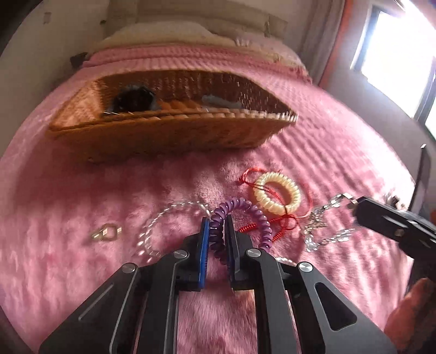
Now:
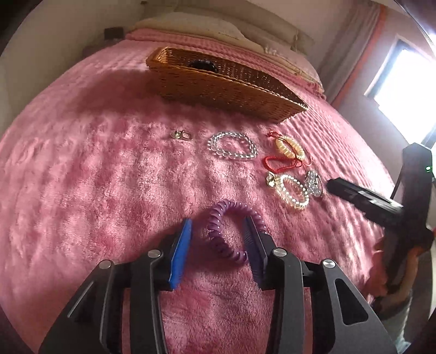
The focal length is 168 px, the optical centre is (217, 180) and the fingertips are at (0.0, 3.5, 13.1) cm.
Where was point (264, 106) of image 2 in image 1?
[228, 136]
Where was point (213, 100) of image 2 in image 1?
[148, 148]
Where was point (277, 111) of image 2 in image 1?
[251, 136]
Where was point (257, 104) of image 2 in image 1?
[214, 137]
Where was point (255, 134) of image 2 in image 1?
[219, 187]
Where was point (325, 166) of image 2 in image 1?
[331, 195]
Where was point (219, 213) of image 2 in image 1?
out of view
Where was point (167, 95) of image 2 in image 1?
[89, 158]
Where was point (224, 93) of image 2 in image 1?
[159, 137]
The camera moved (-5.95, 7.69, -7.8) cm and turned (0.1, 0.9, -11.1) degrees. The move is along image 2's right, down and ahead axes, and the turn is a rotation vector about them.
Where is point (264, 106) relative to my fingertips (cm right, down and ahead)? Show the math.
Match in image 1: (228, 136)
Lens distortion: too large to triangulate
Depth ≈ 25.2 cm
Right of the camera ≈ 7.7 cm
Down from the camera ≈ -12.2 cm
From the fingertips = (right, down, depth) - fingertips = (7.7, -12.2, 25.2) - (0.0, 3.5, 13.1) = (7.7, -15.7, 12.1) cm
Would the fingertips close on that exact spot? no
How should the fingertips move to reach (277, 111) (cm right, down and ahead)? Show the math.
Match in image 1: (251, 136)
Lens distortion: too large to triangulate
Depth ≈ 26.4 cm
Right of the camera ≈ 10.4 cm
Down from the camera ≈ -12.0 cm
From the fingertips = (right, down, depth) - fingertips = (10.4, -12.0, 26.4) - (0.0, 3.5, 13.1) = (10.4, -15.5, 13.3) cm
Would the fingertips close on that exact spot? no
